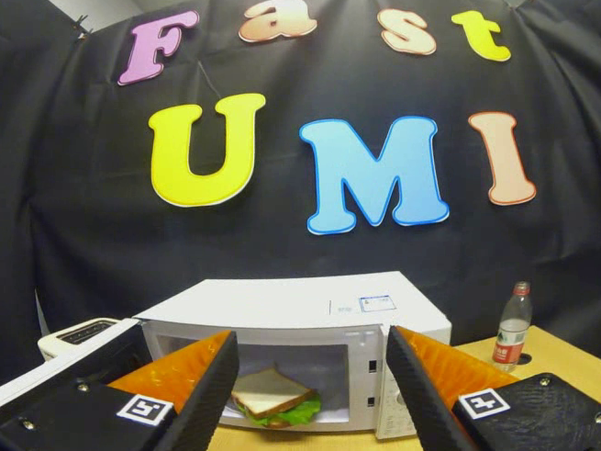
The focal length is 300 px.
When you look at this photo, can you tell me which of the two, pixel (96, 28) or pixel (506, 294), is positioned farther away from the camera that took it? Pixel (96, 28)
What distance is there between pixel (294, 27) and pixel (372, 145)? 47.4 cm
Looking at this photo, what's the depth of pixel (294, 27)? 66.6 cm
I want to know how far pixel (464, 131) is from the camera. 63.5 cm
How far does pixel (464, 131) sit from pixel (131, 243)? 92.6 cm
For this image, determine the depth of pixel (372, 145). 65.3 cm
